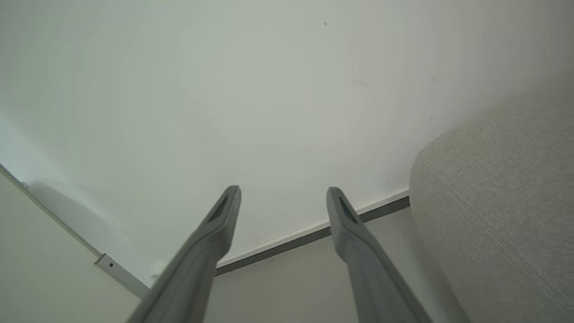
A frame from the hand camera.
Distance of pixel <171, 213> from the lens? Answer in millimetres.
Looks like 816 mm.
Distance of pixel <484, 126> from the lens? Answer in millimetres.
Looks like 315 mm.
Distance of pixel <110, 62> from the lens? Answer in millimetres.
Looks like 566 mm.
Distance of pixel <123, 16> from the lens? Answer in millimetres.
Looks like 511 mm.
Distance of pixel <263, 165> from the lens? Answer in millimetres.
Looks like 690 mm.
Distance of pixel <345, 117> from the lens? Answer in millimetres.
Looks like 598 mm.
